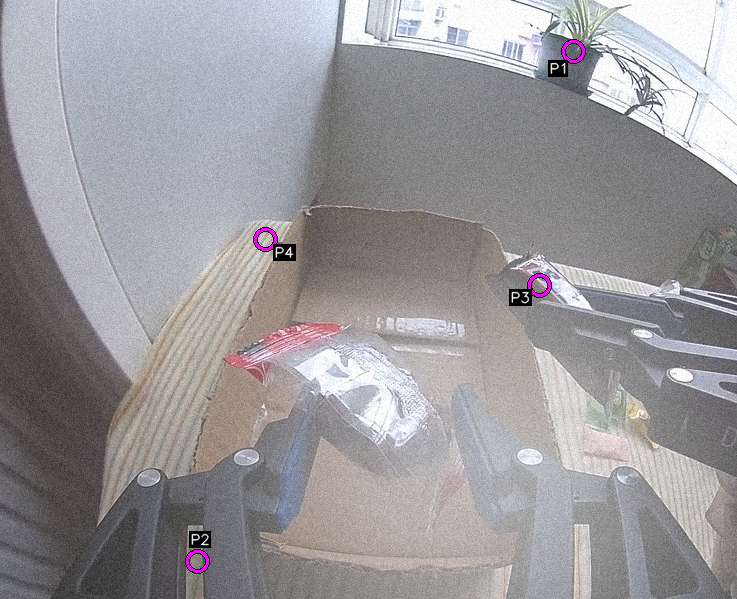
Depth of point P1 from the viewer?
It's roughly 47.2 centimeters from the lens.
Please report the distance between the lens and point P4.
I'd say 35.5 centimeters.
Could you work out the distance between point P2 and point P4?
Close to 30.6 centimeters.
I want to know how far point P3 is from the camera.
The depth is 12.2 centimeters.
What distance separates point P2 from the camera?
It's 13.2 centimeters away.
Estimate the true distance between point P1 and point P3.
It's about 70.9 centimeters.
